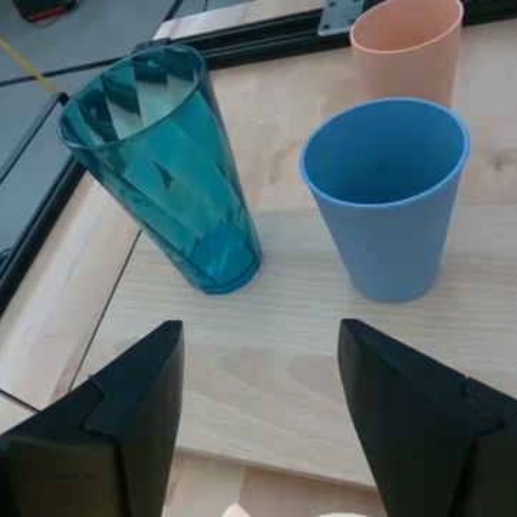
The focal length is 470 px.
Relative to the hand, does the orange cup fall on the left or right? Right.
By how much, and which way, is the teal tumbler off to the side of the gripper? Estimate: 4.3 cm left.
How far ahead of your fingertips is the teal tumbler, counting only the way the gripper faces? 14.4 cm from the fingertips.
